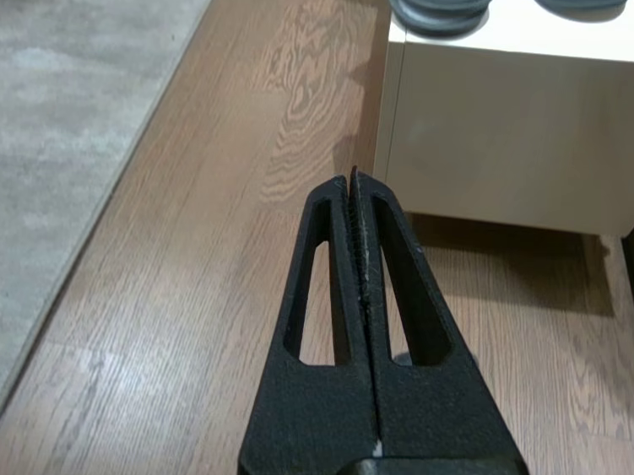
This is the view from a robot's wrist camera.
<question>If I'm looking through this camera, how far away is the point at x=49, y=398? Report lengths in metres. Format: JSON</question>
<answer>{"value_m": 0.765}</answer>
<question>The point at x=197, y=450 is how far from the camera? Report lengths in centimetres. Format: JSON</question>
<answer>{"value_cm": 72.5}</answer>
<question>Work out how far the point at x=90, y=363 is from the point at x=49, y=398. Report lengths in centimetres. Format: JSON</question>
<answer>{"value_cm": 7.0}</answer>
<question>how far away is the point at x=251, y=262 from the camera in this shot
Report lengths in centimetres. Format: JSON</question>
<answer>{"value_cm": 89.4}</answer>
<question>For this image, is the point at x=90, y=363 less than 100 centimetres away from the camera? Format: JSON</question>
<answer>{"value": true}</answer>
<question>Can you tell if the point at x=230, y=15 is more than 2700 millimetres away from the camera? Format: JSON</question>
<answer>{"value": false}</answer>
